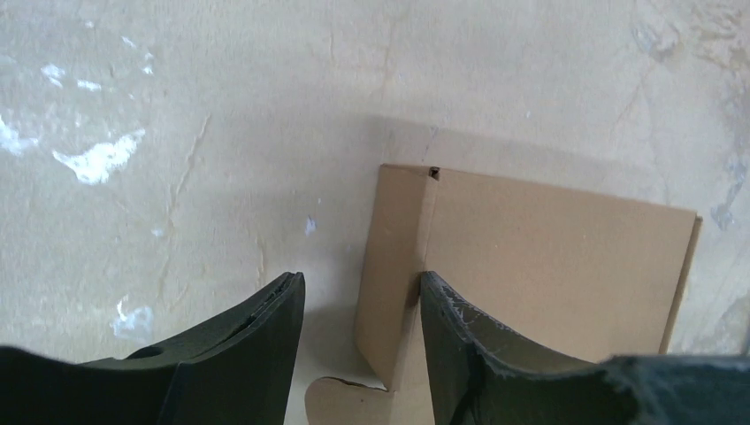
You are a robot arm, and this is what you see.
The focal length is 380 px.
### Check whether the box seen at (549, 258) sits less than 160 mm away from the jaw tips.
yes

